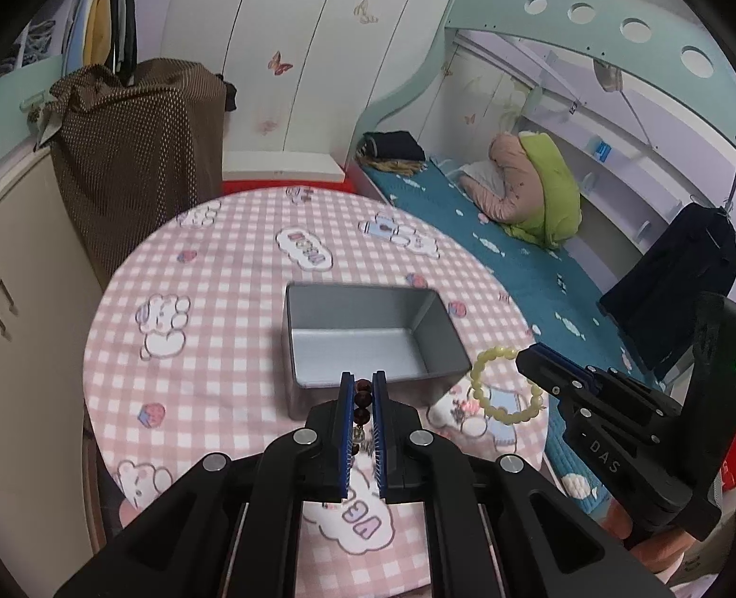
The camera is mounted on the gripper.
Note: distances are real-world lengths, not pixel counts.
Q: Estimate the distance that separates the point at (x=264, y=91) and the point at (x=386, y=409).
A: 1.6 m.
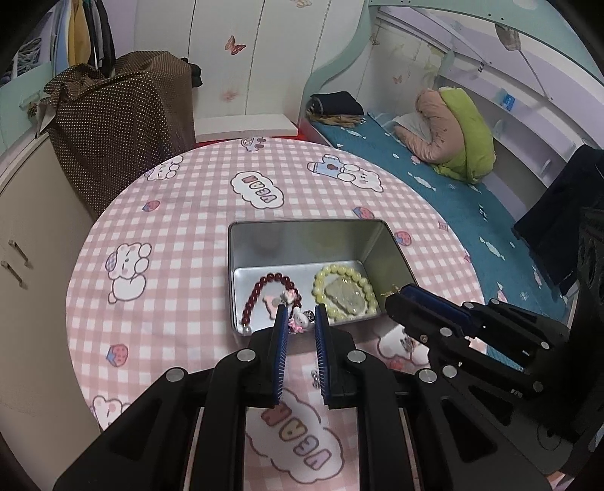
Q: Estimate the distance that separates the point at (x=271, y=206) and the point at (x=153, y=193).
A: 0.2 m.
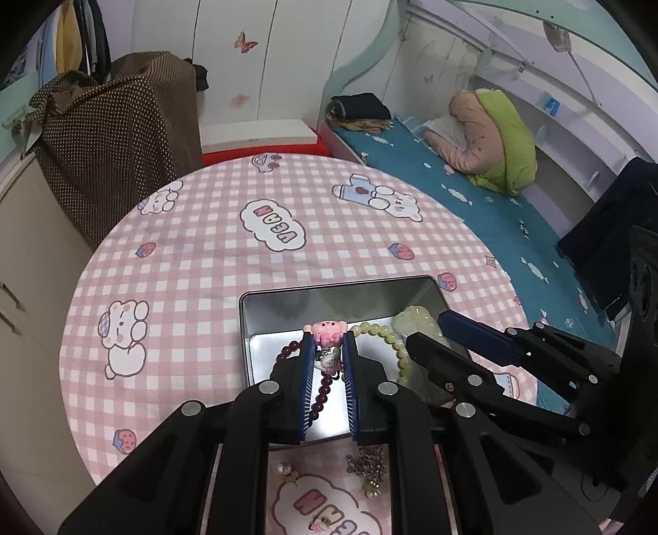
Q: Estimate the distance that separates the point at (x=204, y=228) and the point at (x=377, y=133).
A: 1.4 m.
